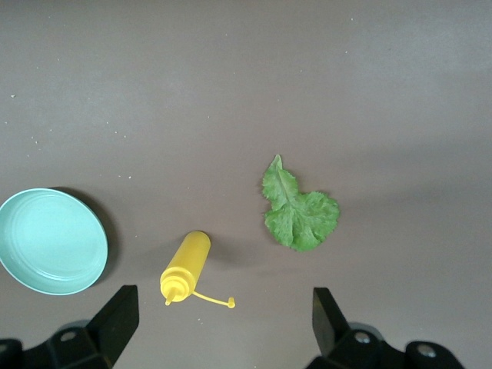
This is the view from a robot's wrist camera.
A curtain is lowered over the photo from its top edge. Which of the yellow squeeze bottle at pixel (180, 277) or the green lettuce leaf at pixel (301, 219) gets covered first?
The green lettuce leaf.

If someone at the camera is told to take the leftmost of the two, which do they pick, the green lettuce leaf at pixel (301, 219) or the yellow squeeze bottle at pixel (180, 277)?
The yellow squeeze bottle.

Would nudging the yellow squeeze bottle at pixel (180, 277) leftward in the camera's view give it more room from the green lettuce leaf at pixel (301, 219)?
Yes.

